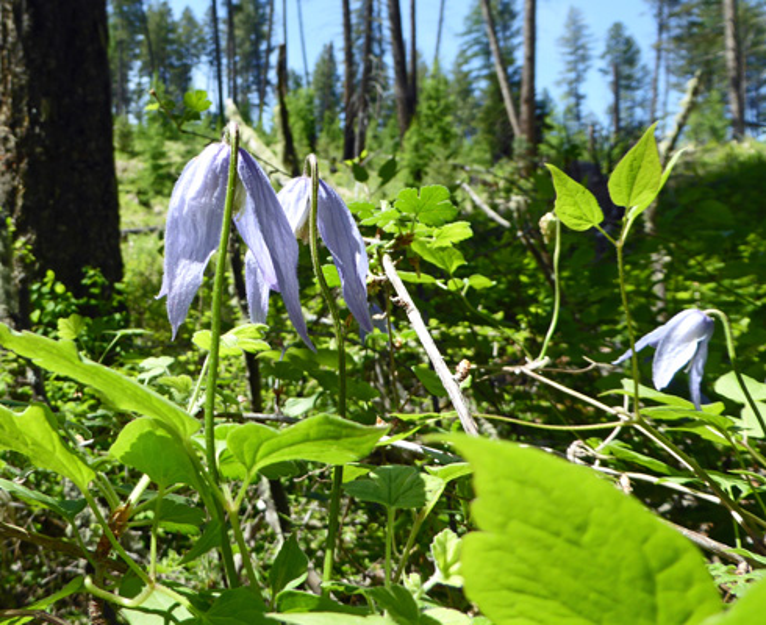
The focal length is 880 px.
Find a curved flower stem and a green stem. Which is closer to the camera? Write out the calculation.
Curved flower stem: pixel (214, 346), depth ~ 19.0 cm
Green stem: pixel (341, 371), depth ~ 23.1 cm
Depths: 19.0 < 23.1
Closer to the camera: curved flower stem
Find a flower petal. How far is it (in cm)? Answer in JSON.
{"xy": [272, 238], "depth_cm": 23.2}
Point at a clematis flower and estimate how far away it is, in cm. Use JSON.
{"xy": [207, 236], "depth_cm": 22.9}
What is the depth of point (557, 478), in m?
0.13
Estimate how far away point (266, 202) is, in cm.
23.1
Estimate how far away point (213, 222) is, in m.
0.23
